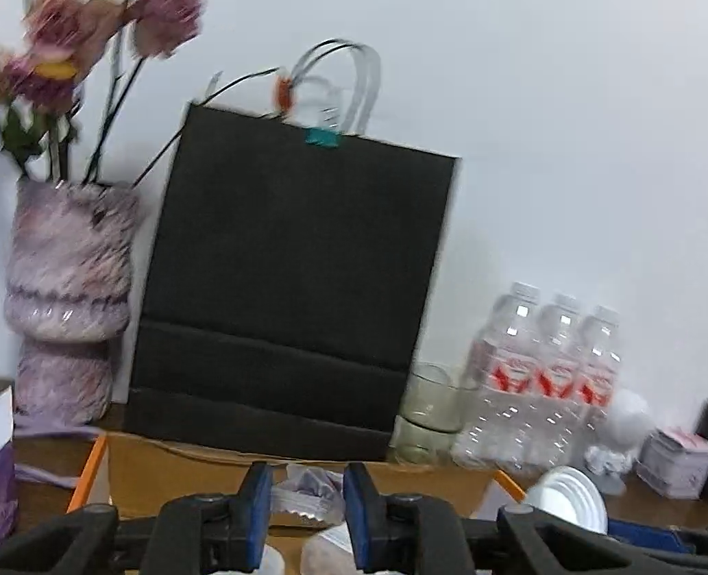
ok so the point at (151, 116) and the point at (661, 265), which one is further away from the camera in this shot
I'd go with the point at (661, 265).

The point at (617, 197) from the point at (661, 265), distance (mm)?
Just about 122 mm.

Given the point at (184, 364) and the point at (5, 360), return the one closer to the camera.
The point at (184, 364).

